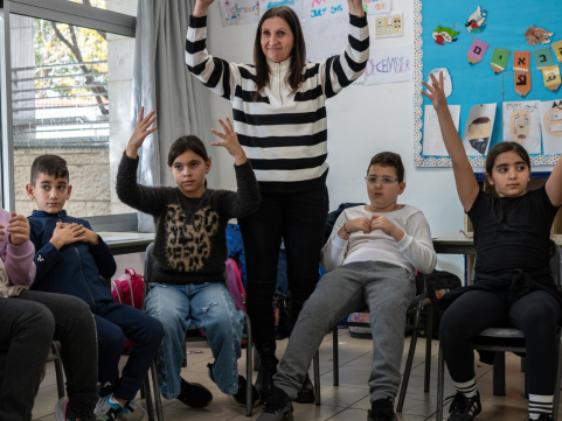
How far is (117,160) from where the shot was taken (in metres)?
4.11

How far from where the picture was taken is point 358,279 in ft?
7.90

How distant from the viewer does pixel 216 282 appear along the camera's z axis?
8.07ft

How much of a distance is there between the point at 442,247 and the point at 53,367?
6.12 ft

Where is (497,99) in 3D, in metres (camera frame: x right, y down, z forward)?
(1.18, -0.61, 3.83)

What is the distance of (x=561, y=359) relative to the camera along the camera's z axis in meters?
2.11

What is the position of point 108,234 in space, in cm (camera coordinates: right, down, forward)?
(-89, 13, 353)

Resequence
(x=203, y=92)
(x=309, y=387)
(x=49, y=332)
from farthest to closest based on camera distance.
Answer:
(x=203, y=92) > (x=309, y=387) > (x=49, y=332)

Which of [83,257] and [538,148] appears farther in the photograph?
[538,148]

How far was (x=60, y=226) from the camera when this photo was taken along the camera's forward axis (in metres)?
2.22

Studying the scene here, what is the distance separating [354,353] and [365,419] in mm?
1054

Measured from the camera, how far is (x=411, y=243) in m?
2.41

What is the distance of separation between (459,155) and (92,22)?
7.94 ft

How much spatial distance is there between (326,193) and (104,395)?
1.01m

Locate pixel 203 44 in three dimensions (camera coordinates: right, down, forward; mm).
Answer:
(-266, -573, 2387)

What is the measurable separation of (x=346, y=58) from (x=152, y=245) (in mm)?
953

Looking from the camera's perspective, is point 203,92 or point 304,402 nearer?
point 304,402

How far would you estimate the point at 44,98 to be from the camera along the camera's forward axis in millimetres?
3621

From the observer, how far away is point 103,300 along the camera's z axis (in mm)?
2256

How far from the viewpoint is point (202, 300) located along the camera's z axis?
2326mm

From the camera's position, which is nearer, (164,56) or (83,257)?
(83,257)

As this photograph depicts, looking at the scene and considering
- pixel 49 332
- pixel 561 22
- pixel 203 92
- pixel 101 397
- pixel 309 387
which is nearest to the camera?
pixel 49 332

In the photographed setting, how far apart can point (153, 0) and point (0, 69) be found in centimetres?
108
